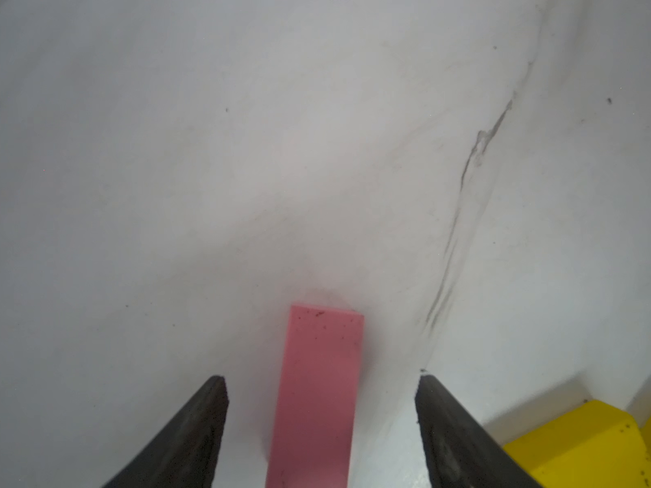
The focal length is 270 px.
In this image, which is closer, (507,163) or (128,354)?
(128,354)

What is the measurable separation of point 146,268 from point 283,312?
59 mm

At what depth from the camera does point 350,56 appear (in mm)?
133

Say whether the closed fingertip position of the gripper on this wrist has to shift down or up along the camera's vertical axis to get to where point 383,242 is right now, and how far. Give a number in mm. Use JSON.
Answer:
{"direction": "up", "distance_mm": 49}

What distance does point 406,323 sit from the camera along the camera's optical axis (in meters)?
0.12

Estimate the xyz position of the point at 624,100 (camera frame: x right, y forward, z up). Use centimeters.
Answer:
(15.9, 14.5, 7.2)

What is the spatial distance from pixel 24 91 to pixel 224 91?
8.5cm

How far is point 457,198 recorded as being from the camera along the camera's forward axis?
0.13 metres

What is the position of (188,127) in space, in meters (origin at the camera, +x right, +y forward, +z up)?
(-0.061, 0.121, 0.049)

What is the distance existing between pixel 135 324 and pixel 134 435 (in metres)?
0.04

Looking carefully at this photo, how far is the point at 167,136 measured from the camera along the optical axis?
12.0 cm

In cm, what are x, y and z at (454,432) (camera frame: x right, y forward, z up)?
(3.4, 7.3, -4.6)

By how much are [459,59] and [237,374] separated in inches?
6.89

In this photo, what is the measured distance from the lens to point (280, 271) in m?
0.12

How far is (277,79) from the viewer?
0.420 feet

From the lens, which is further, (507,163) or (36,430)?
(507,163)

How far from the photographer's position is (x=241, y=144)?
0.402ft

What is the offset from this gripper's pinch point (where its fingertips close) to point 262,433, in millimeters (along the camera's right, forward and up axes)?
(-24, 14, -22)

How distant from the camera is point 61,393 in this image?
104mm

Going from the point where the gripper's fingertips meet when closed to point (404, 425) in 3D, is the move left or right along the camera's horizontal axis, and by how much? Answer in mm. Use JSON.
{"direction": "right", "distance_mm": 34}

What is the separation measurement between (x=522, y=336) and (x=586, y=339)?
0.03 metres

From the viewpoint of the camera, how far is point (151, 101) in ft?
0.40

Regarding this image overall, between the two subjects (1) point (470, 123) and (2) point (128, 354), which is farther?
(1) point (470, 123)

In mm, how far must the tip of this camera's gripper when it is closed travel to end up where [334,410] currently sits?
10

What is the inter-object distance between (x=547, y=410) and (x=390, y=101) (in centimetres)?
14.9
